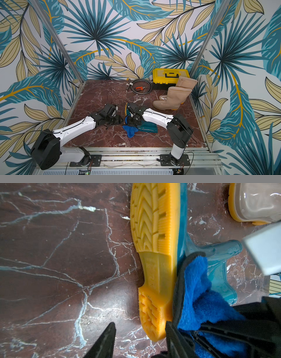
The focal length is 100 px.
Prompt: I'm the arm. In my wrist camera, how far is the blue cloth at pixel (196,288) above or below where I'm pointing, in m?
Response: Target offset 0.020 m up.

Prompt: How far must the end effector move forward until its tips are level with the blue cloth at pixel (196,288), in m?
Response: 0.027 m.

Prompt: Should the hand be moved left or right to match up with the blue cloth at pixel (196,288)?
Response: For the blue cloth at pixel (196,288), it's right.

